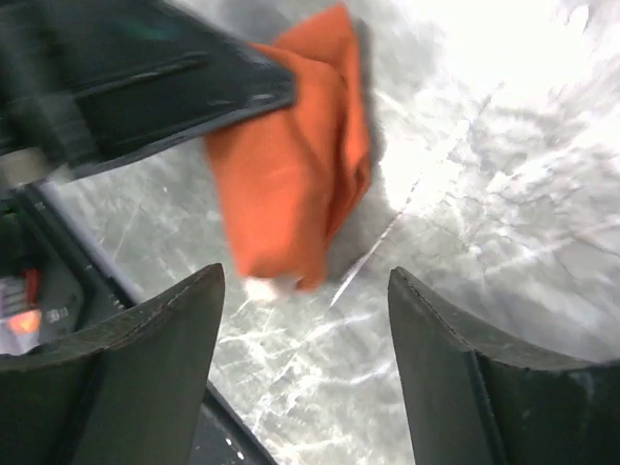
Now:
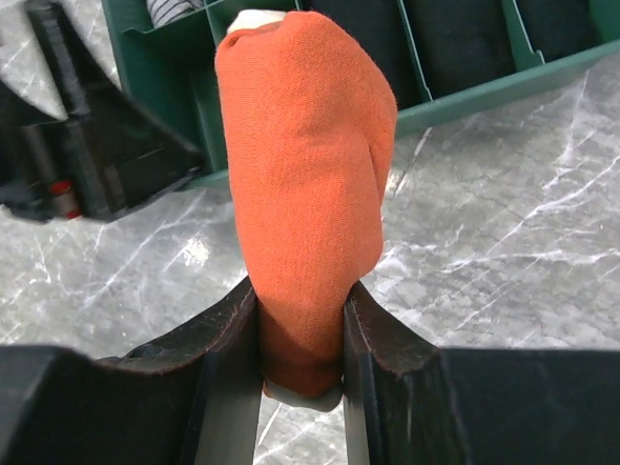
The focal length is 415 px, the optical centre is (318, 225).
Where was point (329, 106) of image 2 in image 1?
moved
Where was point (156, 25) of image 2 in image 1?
out of view
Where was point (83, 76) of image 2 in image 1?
moved
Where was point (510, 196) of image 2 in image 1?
out of view
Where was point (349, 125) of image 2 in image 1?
moved
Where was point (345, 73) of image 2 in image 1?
moved
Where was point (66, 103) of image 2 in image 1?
moved
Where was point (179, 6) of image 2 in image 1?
out of view
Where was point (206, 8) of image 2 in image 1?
out of view
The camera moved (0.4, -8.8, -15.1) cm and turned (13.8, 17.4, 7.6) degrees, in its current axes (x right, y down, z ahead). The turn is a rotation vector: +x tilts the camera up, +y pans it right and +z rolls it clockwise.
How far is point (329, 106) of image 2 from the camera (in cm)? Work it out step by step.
Match in image 1: it moved, so can't triangulate
Depth by eye ≈ 10.4 cm
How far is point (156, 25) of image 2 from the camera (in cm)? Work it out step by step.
Match in image 1: out of view, so can't triangulate
Depth by eye ≈ 28.9 cm
